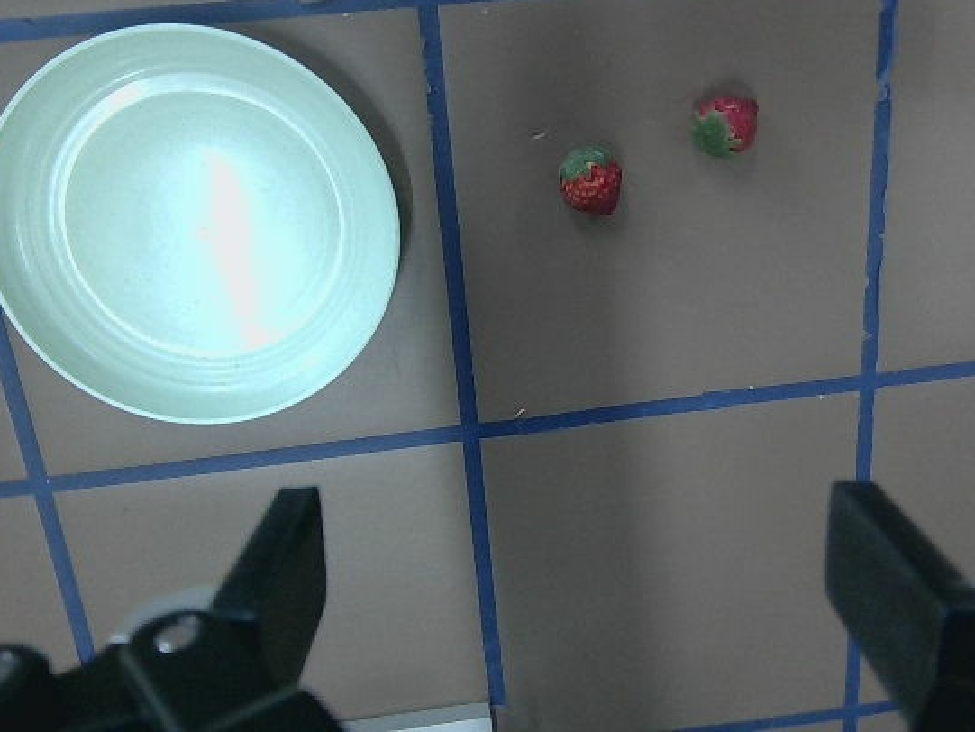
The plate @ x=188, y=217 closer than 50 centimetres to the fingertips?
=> yes
